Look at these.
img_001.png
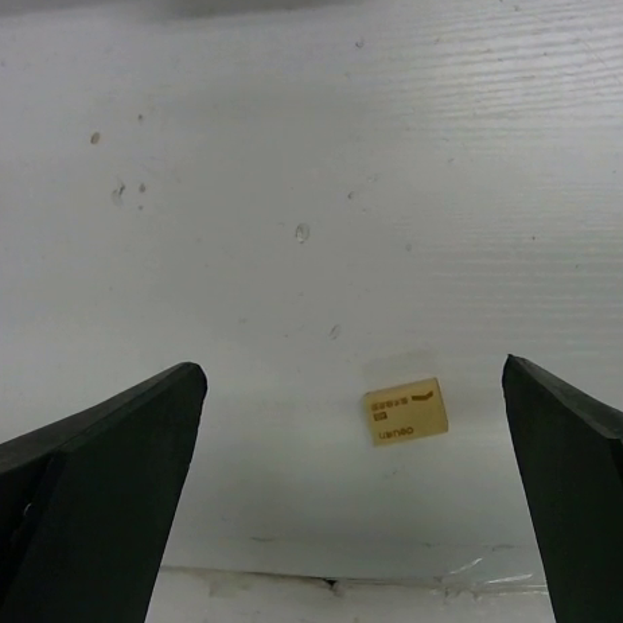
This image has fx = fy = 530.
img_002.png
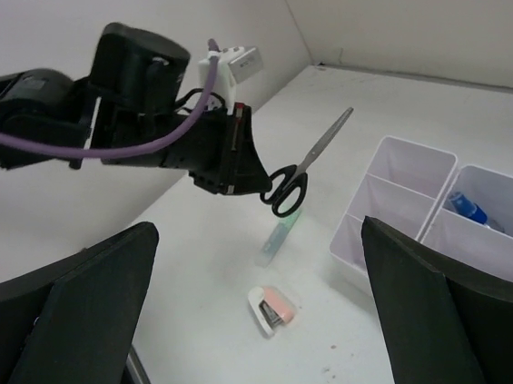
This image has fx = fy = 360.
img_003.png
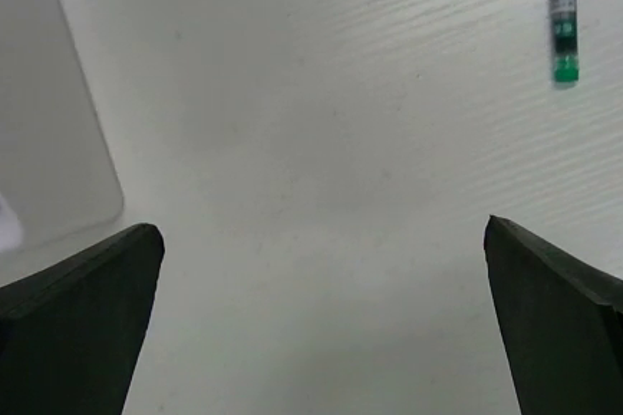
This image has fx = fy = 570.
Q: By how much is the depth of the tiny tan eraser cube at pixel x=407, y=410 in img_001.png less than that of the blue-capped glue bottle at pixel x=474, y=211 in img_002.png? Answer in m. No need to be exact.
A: 0.13m
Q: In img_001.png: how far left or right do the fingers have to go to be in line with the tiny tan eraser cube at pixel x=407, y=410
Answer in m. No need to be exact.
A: 0.02m right
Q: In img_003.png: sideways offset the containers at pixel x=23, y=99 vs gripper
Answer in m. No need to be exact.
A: 0.13m left
